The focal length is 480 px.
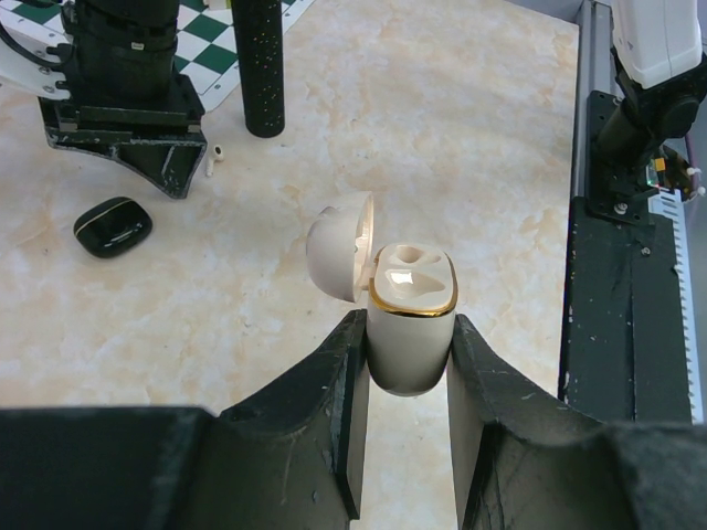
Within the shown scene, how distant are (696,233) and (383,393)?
15.51 inches

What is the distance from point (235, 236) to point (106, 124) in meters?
0.133

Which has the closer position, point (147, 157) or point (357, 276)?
point (357, 276)

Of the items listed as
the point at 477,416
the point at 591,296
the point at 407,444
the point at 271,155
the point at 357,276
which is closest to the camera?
the point at 477,416

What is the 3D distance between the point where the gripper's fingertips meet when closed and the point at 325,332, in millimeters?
256

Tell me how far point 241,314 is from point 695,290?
1.446 feet

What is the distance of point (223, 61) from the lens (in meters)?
0.535

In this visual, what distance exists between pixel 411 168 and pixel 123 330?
300 millimetres

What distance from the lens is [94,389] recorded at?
0.364 meters

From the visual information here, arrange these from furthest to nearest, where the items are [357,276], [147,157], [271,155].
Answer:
[271,155] > [147,157] > [357,276]

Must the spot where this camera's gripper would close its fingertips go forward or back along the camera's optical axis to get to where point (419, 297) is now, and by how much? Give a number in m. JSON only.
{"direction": "back", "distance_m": 0.034}

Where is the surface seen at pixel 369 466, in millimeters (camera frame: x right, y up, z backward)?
(13, -148, -352)

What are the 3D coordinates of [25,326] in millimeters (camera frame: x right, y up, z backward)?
(-242, -46, -381)

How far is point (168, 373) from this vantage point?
37.3 centimetres

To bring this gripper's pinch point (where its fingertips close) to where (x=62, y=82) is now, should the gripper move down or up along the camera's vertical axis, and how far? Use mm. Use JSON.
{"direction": "up", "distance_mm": 138}

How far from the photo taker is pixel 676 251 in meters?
0.468

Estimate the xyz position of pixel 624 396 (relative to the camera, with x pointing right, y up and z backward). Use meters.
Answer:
(0.235, -0.115, -0.389)

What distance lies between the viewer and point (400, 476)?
1.147 feet

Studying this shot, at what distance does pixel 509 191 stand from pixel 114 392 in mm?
398

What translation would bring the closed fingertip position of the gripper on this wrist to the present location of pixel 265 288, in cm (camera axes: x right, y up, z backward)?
(-8.9, -0.1, -26.5)

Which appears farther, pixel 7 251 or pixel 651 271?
pixel 651 271

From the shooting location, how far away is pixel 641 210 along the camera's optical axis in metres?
0.484

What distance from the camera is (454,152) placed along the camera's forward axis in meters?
0.509

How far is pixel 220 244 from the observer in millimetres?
429

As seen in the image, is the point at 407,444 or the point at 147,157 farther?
the point at 147,157

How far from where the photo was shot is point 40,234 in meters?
0.418

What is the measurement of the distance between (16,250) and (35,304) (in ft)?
0.177
